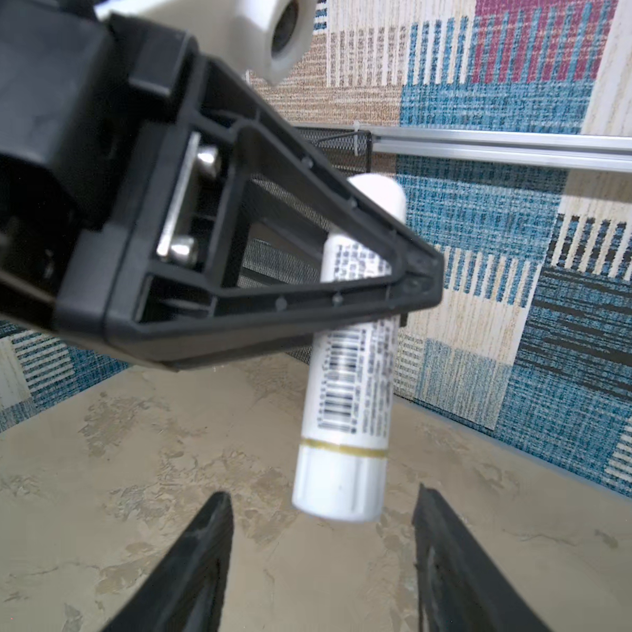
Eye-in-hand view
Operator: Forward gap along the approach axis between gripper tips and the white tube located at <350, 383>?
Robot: 14 mm
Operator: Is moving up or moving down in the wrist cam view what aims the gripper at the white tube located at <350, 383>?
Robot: up
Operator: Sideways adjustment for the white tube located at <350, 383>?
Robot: right by 8 mm
